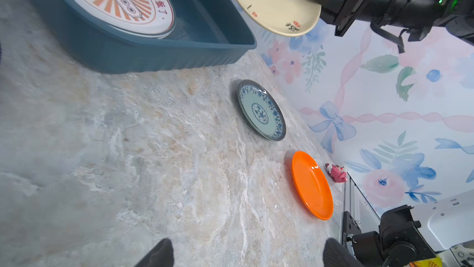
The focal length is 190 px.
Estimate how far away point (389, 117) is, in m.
0.569
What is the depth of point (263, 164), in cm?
35.7
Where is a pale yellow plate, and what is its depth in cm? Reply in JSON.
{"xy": [278, 8], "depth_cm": 26.7}
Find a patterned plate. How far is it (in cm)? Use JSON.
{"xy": [261, 110], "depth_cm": 43.8}
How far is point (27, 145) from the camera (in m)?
0.150
